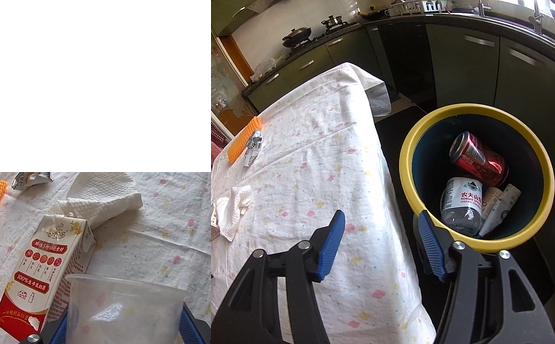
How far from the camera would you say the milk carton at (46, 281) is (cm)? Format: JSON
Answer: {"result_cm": 11.9}
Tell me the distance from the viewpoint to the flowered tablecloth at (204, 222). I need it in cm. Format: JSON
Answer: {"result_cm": 15.2}
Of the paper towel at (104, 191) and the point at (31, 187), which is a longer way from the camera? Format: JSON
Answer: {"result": "point at (31, 187)"}
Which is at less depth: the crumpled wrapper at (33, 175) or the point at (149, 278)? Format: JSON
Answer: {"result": "point at (149, 278)"}
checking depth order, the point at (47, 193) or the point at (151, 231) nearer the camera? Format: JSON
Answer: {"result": "point at (151, 231)"}
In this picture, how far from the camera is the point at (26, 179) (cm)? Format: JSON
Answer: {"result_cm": 23.9}
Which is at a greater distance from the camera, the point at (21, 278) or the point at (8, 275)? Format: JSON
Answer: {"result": "point at (8, 275)"}
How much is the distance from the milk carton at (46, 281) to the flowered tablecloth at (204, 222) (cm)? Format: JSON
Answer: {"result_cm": 16.8}
